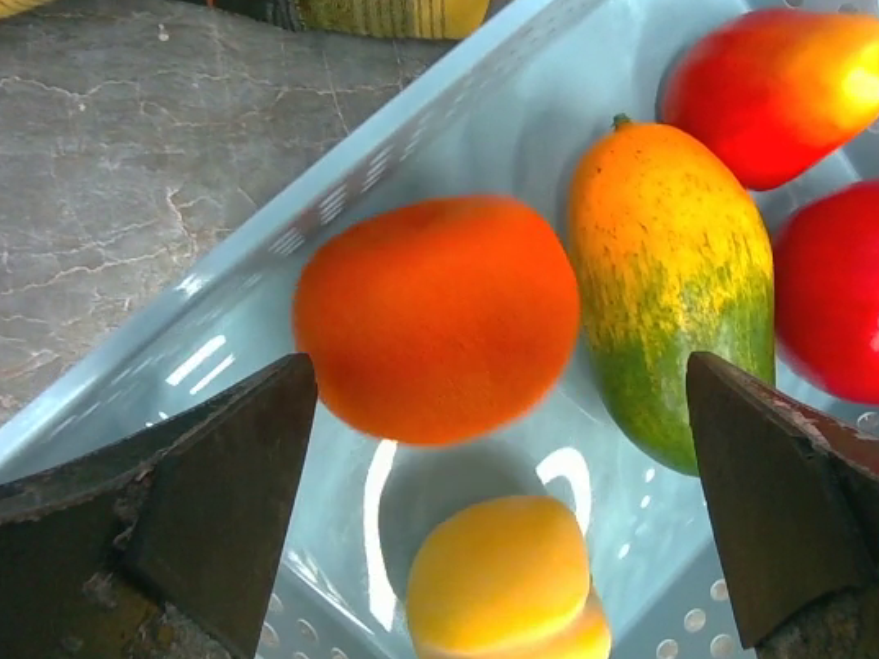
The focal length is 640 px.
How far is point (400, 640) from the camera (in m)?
0.22
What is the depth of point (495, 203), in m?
0.16
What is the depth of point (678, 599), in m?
0.24
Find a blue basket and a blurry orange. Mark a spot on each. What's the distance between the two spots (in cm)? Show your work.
Blue basket: at (254, 304), depth ≈ 20.0 cm
Blurry orange: at (436, 316), depth ≈ 14.5 cm
Offset across the image ≈ 6.3 cm
Depth offset = 20.0 − 14.5 = 5.5 cm
Straight-line distance = √(offset across the image² + depth offset²) = √(6.3² + 5.5²) = 8.4 cm
